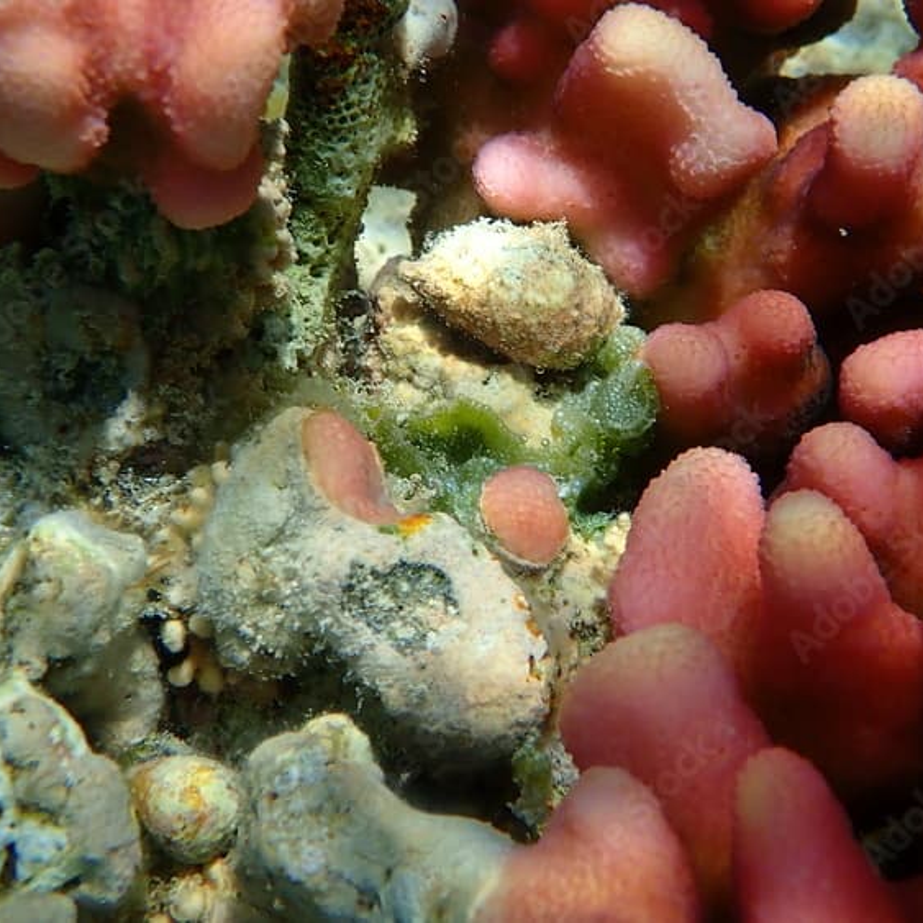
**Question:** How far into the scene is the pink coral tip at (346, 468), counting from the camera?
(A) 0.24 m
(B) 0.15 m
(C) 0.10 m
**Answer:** A

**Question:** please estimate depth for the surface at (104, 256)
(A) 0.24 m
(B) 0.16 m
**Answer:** A

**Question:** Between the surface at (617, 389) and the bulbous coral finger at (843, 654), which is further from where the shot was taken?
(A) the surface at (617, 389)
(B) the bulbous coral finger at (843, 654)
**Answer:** A

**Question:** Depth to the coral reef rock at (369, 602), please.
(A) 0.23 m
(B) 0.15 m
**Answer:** A

